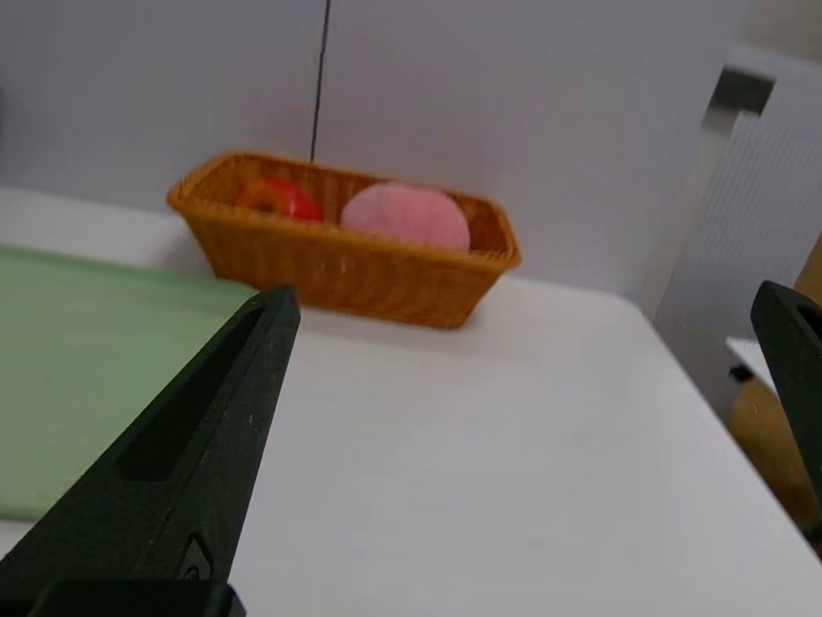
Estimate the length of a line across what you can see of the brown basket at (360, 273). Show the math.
Physical span ≈ 26.1 cm
Edges: (172, 207), (503, 272)
Span in the image = √((503 - 172)² + (272 - 207)²) = 337 px
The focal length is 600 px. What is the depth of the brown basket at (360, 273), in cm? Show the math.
Depth = focal length × physical span / span in the image = 600 × 26.1 / 337 = 46.5 cm
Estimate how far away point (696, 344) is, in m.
1.86
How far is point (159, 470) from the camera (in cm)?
8.3
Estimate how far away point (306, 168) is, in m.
0.61
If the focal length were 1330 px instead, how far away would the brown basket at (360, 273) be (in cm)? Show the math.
Depth = focal length × physical span / span in the image = 1330 × 26.1 / 337 = 103.0 cm
